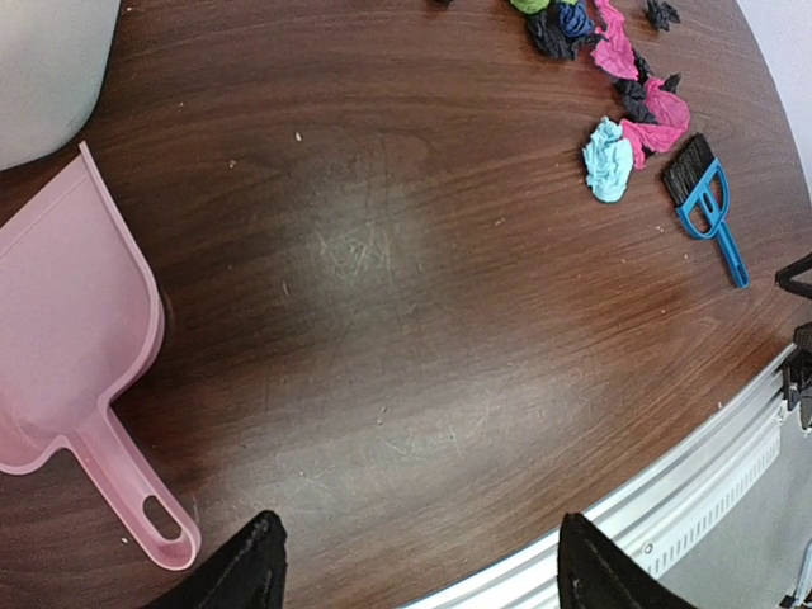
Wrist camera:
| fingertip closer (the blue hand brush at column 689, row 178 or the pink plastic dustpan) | The pink plastic dustpan. |
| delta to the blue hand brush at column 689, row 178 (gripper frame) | 24.4 cm right, 7.0 cm up, 28.4 cm forward. |
